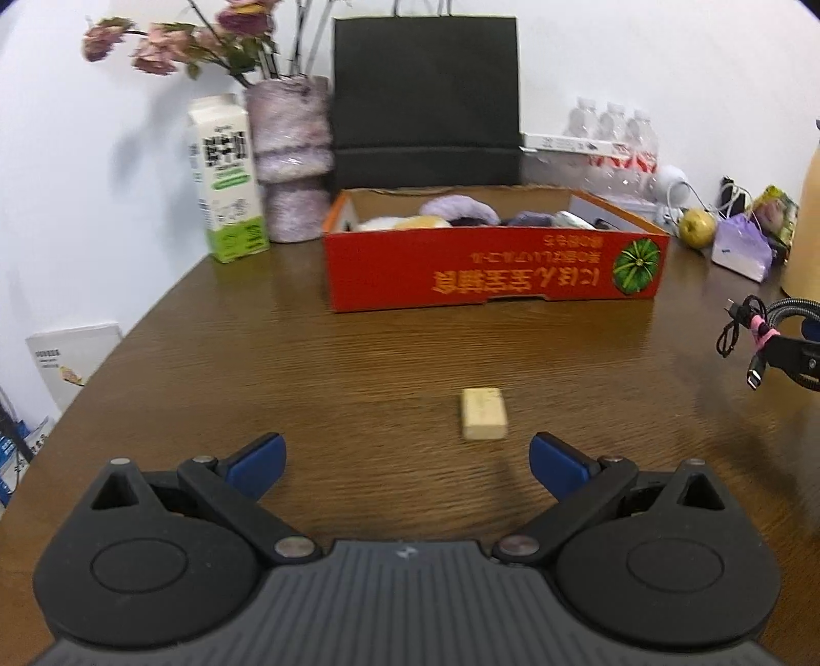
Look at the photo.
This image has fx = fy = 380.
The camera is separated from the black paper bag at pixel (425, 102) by 437 mm.
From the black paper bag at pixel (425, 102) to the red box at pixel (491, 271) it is 292 mm.
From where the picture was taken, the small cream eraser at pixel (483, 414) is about 197 mm away.
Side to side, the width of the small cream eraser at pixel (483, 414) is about 25 mm.
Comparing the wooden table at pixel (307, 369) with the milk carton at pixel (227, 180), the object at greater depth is the milk carton.
